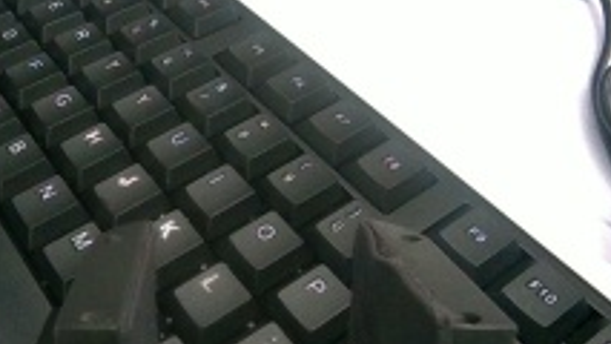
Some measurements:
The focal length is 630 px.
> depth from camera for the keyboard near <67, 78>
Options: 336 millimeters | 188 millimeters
188 millimeters
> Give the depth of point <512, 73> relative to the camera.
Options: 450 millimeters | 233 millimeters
233 millimeters
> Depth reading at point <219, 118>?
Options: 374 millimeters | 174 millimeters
174 millimeters
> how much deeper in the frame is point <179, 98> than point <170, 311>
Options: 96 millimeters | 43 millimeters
43 millimeters
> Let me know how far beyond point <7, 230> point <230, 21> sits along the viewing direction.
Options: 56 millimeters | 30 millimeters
56 millimeters
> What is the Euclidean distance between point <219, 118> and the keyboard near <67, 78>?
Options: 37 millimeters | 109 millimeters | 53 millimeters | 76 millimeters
53 millimeters
